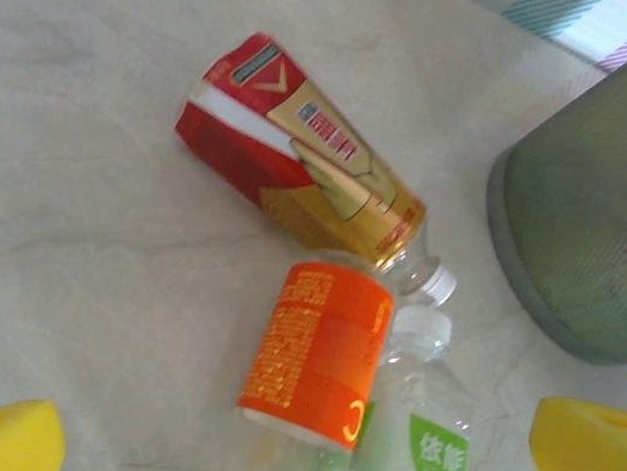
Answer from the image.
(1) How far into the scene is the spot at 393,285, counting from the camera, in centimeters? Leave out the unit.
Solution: 26.1
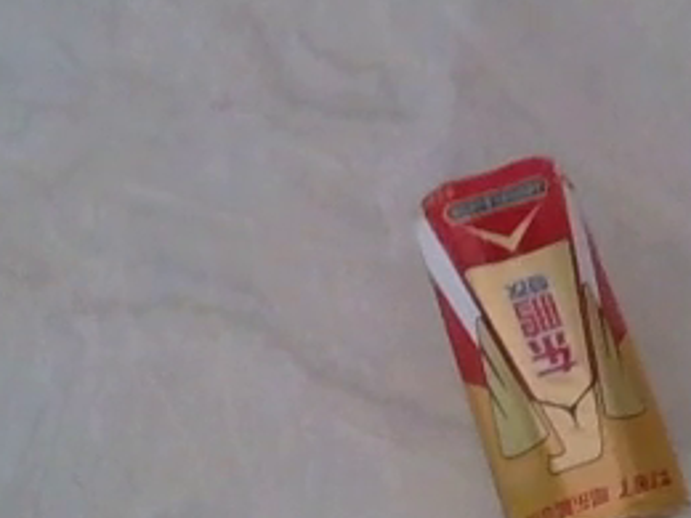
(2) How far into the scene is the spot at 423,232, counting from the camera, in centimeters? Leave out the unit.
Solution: 38.5
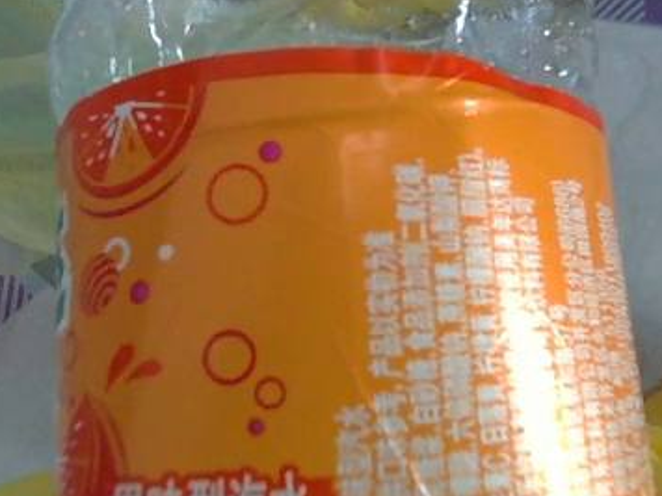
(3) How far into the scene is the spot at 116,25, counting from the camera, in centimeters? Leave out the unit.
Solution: 6.6
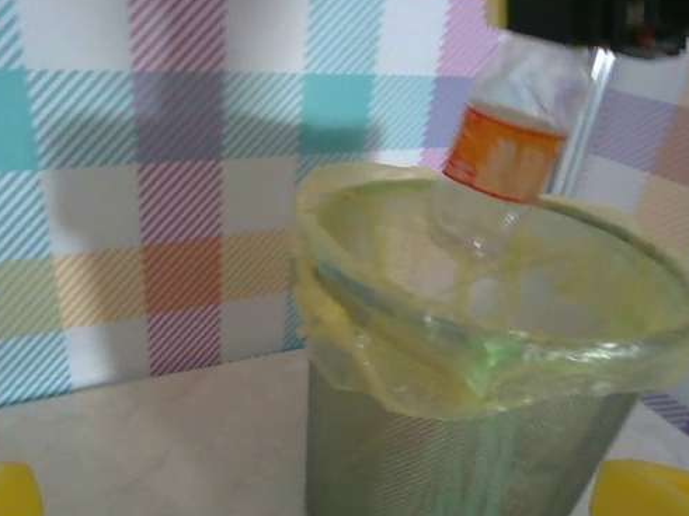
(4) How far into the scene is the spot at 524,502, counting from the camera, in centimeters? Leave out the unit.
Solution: 35.0
